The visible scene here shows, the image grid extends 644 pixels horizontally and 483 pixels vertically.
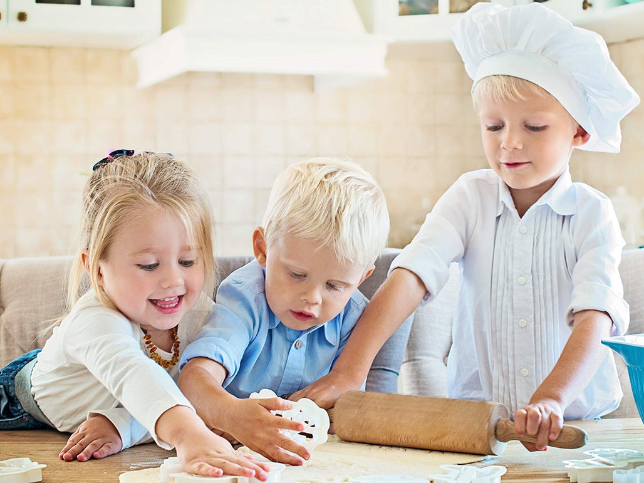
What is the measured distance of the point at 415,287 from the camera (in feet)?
4.20

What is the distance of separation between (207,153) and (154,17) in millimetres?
551

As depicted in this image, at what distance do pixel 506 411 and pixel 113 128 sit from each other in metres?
2.37

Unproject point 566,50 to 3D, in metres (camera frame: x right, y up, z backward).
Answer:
(0.34, 0.27, -1.21)

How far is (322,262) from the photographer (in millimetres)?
1123

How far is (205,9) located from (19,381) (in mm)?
1626

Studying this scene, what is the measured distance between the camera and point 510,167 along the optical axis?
123 centimetres

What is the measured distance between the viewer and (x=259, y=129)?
10.4ft

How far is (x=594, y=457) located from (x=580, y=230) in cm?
47

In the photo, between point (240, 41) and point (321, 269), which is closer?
point (321, 269)

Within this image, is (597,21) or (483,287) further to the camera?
(597,21)

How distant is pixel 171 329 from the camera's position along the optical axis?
1205mm

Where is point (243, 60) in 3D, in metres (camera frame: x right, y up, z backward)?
(-0.24, 0.54, -2.60)

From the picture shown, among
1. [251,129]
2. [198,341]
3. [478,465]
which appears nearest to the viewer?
[478,465]

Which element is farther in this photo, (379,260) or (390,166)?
(390,166)

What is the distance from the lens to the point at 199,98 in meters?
3.09

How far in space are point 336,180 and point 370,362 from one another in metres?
0.25

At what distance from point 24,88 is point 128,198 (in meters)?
2.05

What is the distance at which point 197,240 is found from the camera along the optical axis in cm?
113

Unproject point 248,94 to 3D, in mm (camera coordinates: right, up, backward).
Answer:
(-266, 529, -3144)

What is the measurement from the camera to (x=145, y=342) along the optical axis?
1.16 meters

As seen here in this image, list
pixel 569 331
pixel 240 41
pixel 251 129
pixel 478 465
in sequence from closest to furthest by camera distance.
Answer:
1. pixel 478 465
2. pixel 569 331
3. pixel 240 41
4. pixel 251 129

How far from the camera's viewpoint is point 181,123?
308cm
